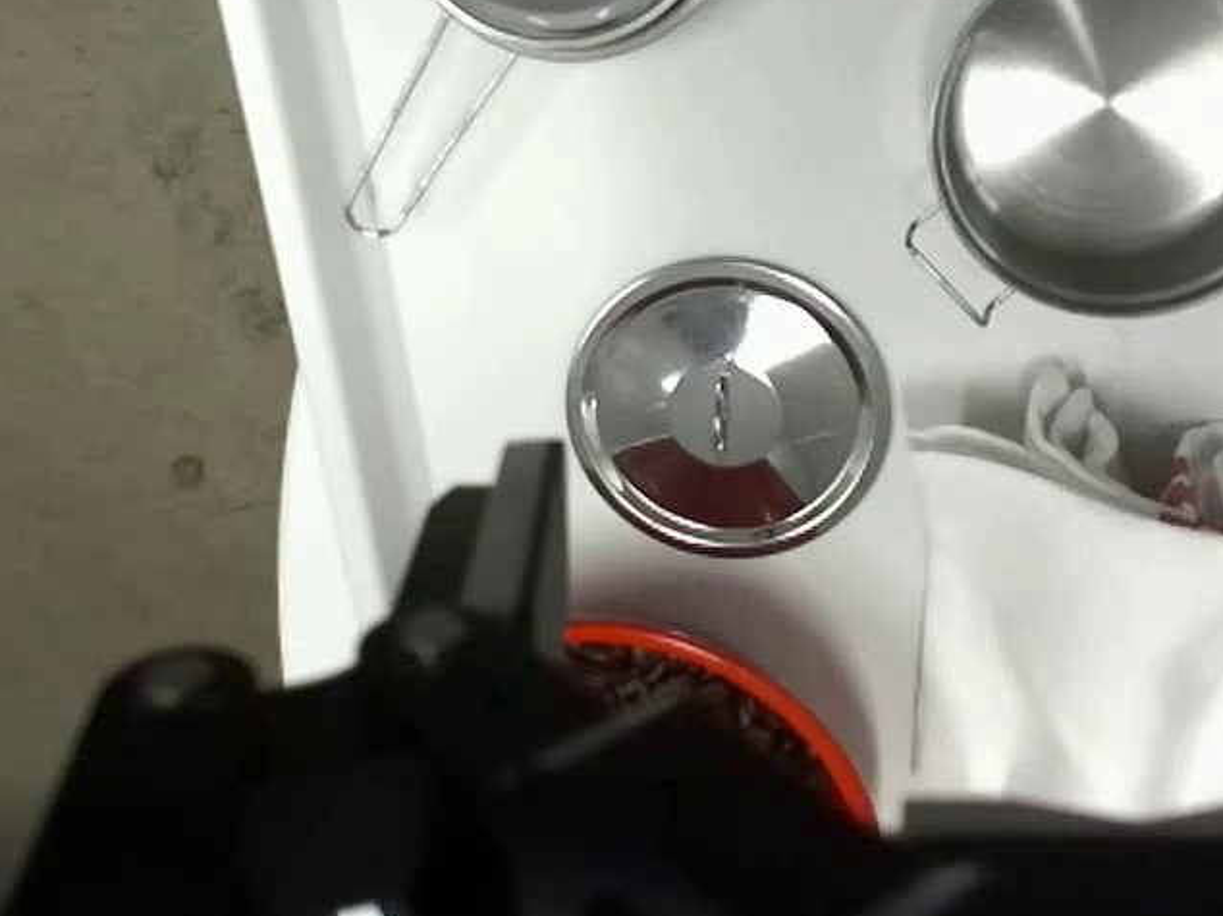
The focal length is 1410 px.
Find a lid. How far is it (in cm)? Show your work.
Location: (724, 388)
Edge pixels: (568, 407), (888, 407)
Span in the image = 888 − 568 = 320 px
Real span ≈ 9.9 cm
Depth = focal length × real span / span in the image = 1410 × 9.9 / 320 = 43.6 cm
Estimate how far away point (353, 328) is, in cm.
43.8
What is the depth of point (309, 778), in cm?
10.8
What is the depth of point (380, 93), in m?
0.425
